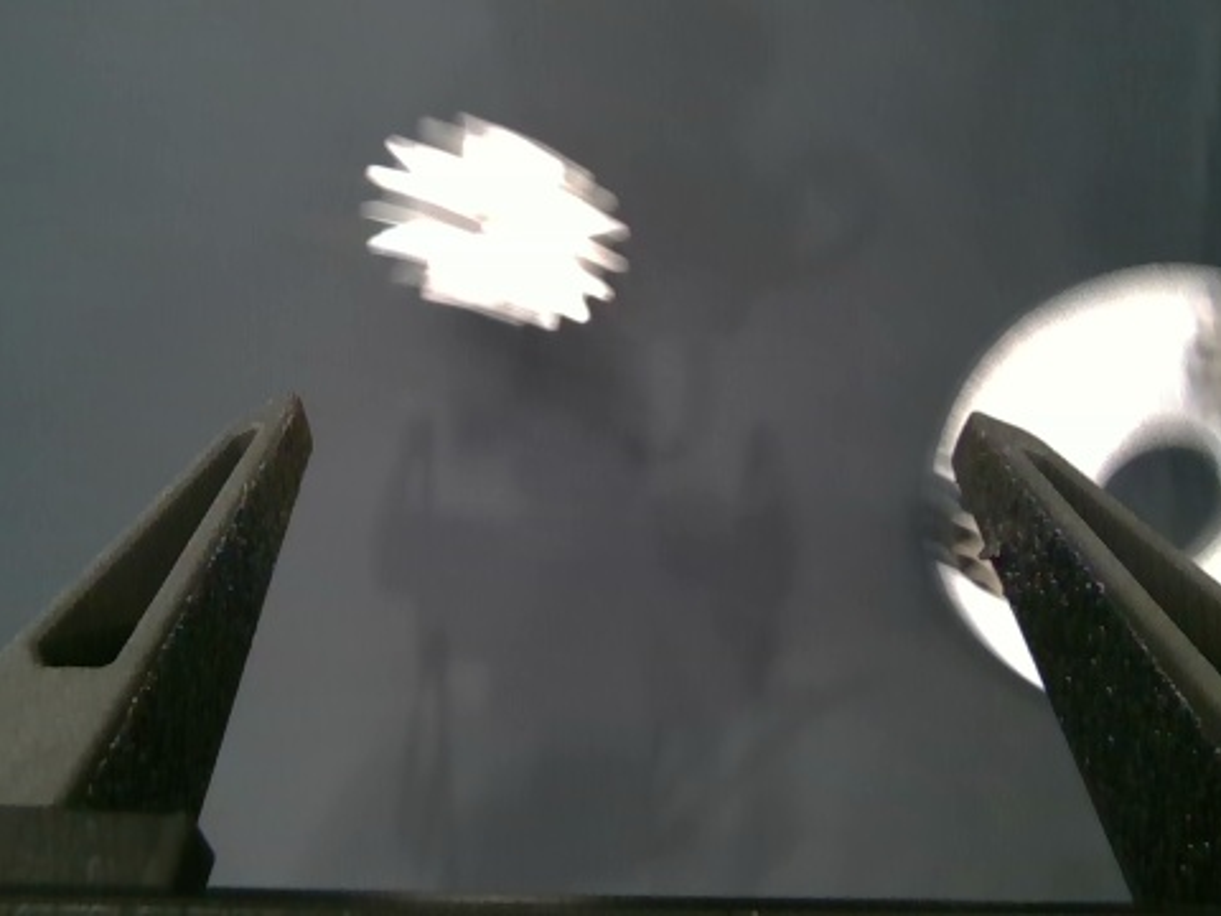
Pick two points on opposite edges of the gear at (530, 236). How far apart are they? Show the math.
True span ≈ 8.5 cm
Opposite edges: (367, 177), (622, 270)
Span in pixels = √((622 − 367)² + (270 − 177)²) = 271 px
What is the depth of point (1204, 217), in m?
0.261
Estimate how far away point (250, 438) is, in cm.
11.1
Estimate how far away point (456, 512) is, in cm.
27.1
